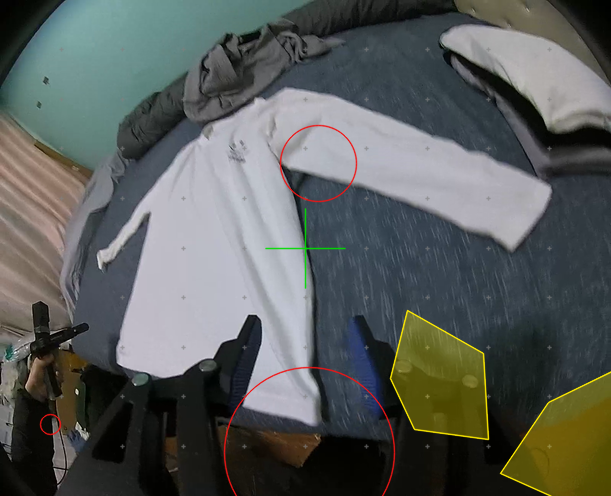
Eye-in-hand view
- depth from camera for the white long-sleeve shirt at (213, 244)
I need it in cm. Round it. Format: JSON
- {"value_cm": 36}
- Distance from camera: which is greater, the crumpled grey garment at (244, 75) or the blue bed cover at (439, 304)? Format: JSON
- {"value": "crumpled grey garment"}
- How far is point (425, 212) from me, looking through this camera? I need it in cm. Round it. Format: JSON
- {"value_cm": 22}
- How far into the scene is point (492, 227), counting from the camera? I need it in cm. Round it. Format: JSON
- {"value_cm": 17}
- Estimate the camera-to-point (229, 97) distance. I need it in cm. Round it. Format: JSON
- {"value_cm": 62}
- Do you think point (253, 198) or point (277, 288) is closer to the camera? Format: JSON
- {"value": "point (277, 288)"}
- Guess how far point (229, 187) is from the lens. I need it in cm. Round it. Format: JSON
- {"value_cm": 40}
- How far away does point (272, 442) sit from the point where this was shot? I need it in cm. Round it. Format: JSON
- {"value_cm": 62}
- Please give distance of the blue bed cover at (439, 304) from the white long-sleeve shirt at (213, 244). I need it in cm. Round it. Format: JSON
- {"value_cm": 33}
